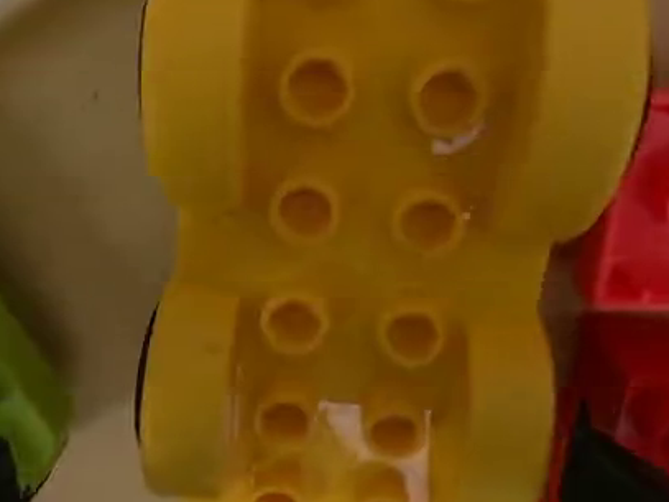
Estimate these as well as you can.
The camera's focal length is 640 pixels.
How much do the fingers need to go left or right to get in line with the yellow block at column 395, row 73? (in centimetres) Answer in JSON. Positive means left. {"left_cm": -1.3}
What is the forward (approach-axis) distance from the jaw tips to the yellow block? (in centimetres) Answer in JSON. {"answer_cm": 0.8}
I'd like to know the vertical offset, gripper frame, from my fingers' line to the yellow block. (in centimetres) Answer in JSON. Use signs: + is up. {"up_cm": 5.6}
